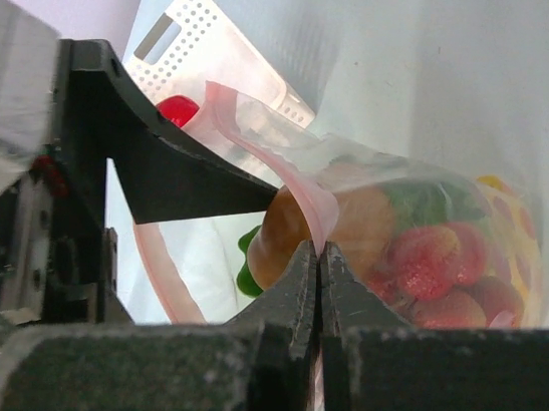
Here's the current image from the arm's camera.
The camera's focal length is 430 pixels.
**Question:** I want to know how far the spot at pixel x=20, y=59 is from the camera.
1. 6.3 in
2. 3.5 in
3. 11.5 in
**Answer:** 2

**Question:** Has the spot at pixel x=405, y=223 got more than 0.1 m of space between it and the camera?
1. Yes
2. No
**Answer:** 1

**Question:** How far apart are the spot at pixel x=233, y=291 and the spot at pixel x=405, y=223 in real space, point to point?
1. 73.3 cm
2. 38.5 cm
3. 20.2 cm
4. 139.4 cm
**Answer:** 2

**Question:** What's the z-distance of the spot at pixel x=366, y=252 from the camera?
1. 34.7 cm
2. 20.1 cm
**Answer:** 2

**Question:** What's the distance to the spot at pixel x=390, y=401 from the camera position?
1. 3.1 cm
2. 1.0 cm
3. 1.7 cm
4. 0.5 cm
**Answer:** 1

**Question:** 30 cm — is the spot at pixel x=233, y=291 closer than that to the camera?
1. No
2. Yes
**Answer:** 1

